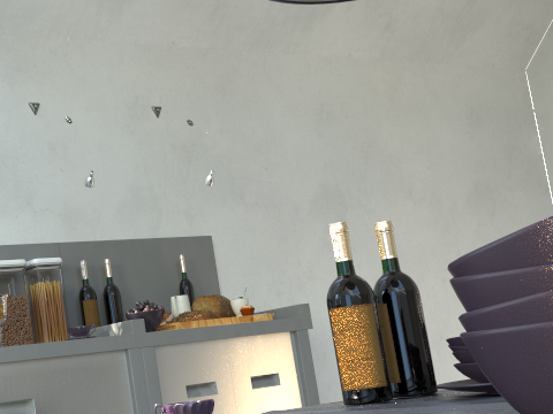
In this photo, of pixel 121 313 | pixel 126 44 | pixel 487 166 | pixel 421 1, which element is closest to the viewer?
pixel 121 313

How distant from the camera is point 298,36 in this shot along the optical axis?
16.4ft

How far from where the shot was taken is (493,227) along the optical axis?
5.70 metres

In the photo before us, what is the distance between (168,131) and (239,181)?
1.37 ft

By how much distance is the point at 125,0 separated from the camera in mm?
4308

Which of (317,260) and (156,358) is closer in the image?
(156,358)

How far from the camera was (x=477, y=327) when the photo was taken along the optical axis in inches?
41.4

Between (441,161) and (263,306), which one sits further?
(441,161)

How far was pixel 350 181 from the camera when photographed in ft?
16.8

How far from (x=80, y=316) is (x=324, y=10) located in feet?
6.56

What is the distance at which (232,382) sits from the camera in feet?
12.3

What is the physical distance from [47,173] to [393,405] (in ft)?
8.36

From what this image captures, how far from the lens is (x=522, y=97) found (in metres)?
6.11

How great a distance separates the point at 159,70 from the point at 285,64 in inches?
29.3

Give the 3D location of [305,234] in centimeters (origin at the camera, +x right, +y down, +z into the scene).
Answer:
(13, 13, 486)

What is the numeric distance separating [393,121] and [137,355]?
2402 millimetres

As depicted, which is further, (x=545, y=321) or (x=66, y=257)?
(x=66, y=257)

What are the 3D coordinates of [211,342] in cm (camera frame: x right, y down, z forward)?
(-25, 50, 372)

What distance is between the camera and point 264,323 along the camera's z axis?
3857 millimetres

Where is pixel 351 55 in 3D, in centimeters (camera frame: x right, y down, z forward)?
(37, -77, 530)

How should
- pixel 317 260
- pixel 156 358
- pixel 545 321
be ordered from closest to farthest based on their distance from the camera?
pixel 545 321 < pixel 156 358 < pixel 317 260

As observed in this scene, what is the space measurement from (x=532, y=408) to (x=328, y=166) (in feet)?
13.2

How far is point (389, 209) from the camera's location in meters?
5.24
